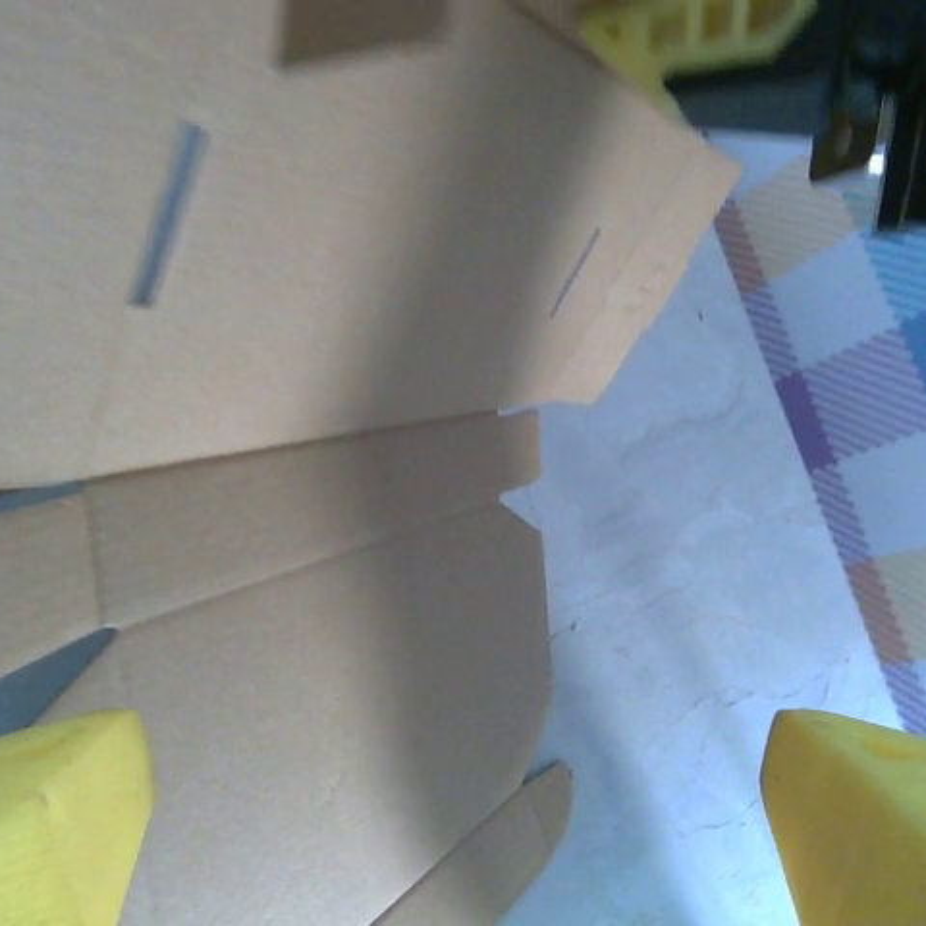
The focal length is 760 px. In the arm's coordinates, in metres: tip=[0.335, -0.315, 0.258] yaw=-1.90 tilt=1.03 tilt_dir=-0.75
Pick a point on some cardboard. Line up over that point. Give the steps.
Cardboard: at (292, 253)
Spot straight below the gripper: (90, 801)
Offset right in the picture: about -0.006 m (measured in the arm's xy plane; from this camera angle, the point appears right of the landing spot)
Offset up in the picture: about 0.119 m
Picture right, in the arm's axes = (cos(yaw), sin(yaw)) = (cos(-1.90), sin(-1.90)) = (-0.323, -0.946)
Picture up, in the arm's axes = (-sin(yaw), cos(yaw)) = (0.946, -0.323)
Move = offset right * picture right + offset up * picture up = -0.006 * (-0.323, -0.946) + 0.119 * (0.946, -0.323) = (0.115, -0.033) m
New position = tip + move = (0.335, -0.315) + (0.115, -0.033) = (0.450, -0.348) m
Distance to move = sqrt(0.115^2 + (-0.033)^2) = 0.120 m
Already lined up (within 0.02 m)? 0.120 >= 0.02, so no
